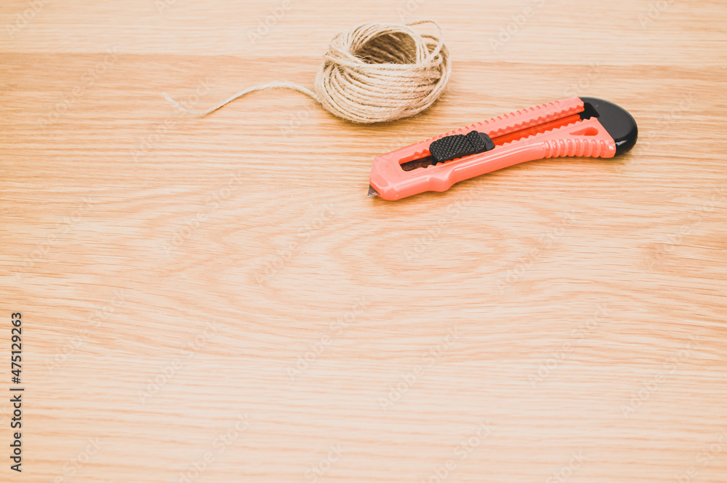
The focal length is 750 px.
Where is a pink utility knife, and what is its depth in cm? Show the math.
Location: (504, 145)
Edge pixels: (371, 178), (632, 117)
Apparent size = √((632 - 371)² + (178 - 117)²) = 268 px
True size ≈ 13.3 cm
Depth = focal length × true size / apparent size = 750 × 13.3 / 268 = 37.2 cm
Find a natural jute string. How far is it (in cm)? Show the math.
Location: (373, 74)
Edge pixels: (179, 109), (449, 61)
Apparent size = √((449 - 179)² + (109 - 61)²) = 274 px
True size ≈ 14.1 cm
Depth = focal length × true size / apparent size = 750 × 14.1 / 274 = 38.6 cm
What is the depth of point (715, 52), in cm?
43.3
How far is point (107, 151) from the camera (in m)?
0.383
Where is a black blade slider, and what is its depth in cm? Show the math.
Location: (460, 146)
Edge pixels: (430, 152), (491, 140)
Apparent size = √((491 - 430)² + (152 - 140)²) = 62 px
True size ≈ 3.0 cm
Depth = focal length × true size / apparent size = 750 × 3.0 / 62 = 36.3 cm
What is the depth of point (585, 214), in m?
0.359
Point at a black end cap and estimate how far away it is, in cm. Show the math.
Location: (613, 122)
Edge pixels: (580, 97), (635, 143)
Apparent size = √((635 - 580)² + (143 - 97)²) = 72 px
True size ≈ 3.6 cm
Depth = focal length × true size / apparent size = 750 × 3.6 / 72 = 37.5 cm
